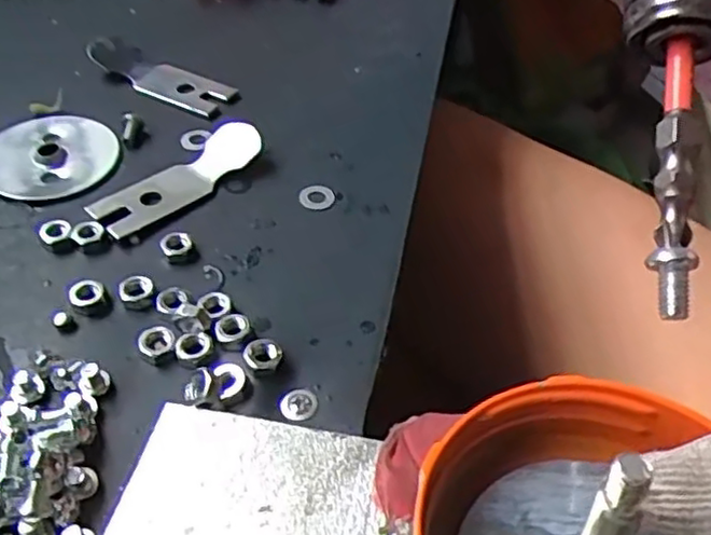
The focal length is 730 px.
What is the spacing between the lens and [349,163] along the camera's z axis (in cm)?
26.4

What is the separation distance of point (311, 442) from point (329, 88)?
16.5 centimetres

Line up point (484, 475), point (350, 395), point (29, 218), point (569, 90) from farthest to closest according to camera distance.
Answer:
point (569, 90)
point (29, 218)
point (350, 395)
point (484, 475)

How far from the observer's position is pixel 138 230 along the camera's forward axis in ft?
0.757

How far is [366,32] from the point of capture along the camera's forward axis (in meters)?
0.331

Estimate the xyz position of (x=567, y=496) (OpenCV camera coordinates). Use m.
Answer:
(0.040, 0.043, 0.136)

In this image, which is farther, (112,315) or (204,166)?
(204,166)

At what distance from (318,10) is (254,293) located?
0.591 ft

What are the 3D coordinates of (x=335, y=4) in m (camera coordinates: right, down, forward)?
(-0.010, -0.126, 0.349)

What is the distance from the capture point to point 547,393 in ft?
0.447

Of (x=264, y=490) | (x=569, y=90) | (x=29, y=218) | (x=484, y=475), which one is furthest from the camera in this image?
(x=569, y=90)

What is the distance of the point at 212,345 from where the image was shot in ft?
0.659

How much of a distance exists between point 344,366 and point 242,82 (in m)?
0.144

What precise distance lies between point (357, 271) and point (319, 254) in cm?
1.5

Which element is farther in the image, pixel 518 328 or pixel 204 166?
pixel 518 328

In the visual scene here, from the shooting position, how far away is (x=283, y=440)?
0.178 metres

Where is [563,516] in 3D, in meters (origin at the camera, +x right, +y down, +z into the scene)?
(0.038, 0.046, 0.133)

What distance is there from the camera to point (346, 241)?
0.237 metres

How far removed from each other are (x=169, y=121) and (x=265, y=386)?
5.10 inches

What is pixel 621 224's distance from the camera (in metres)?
0.392

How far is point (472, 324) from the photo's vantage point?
374 millimetres

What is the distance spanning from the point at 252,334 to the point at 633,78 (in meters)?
1.150

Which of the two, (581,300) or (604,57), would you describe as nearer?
(581,300)
